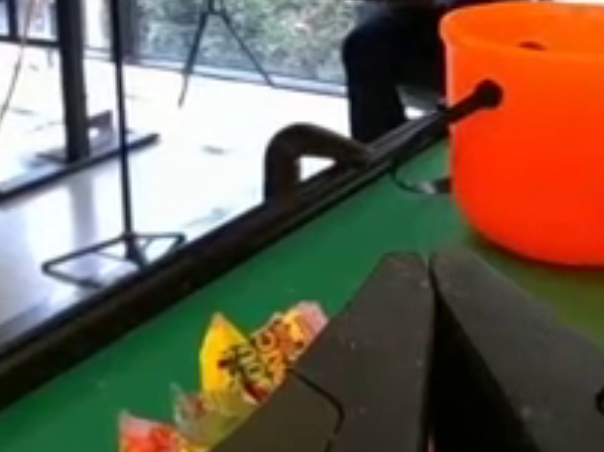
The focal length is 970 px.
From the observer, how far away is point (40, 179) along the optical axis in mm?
2938

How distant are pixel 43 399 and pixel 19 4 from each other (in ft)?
13.364

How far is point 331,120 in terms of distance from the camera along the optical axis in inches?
136.91

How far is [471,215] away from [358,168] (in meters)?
0.127

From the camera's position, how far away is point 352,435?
66 mm

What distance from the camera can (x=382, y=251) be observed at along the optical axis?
588 millimetres

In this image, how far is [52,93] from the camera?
3639 millimetres

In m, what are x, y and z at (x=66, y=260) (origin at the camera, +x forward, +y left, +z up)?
(2.468, 0.598, -0.083)

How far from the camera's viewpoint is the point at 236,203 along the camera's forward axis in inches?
112.10

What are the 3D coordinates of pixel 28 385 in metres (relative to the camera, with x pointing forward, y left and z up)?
(0.446, 0.124, -0.071)

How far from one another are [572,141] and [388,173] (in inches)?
8.07

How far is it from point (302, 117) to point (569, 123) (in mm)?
3078

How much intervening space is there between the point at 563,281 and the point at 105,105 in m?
3.010

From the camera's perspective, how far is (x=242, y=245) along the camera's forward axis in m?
0.577

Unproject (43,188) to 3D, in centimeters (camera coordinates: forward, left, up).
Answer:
(292.5, 78.5, 11.7)

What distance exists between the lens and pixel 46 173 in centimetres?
297.3

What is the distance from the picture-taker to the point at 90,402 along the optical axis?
43.9 centimetres
